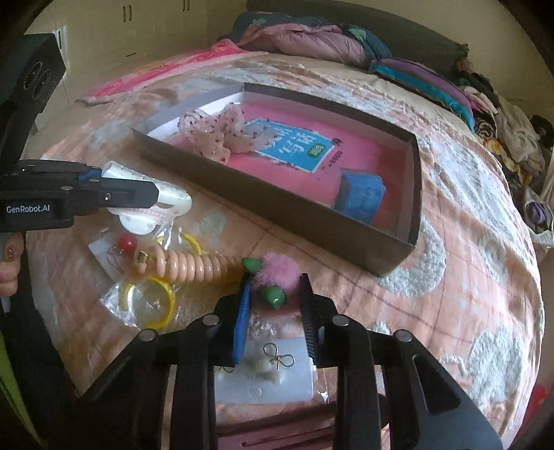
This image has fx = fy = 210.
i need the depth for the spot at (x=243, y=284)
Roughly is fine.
11 cm

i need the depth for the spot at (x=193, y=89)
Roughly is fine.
39 cm

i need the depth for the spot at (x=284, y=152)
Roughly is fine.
22 cm

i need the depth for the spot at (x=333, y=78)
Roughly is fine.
50 cm

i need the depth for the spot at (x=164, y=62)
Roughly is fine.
82 cm

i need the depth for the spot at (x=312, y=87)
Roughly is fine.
43 cm

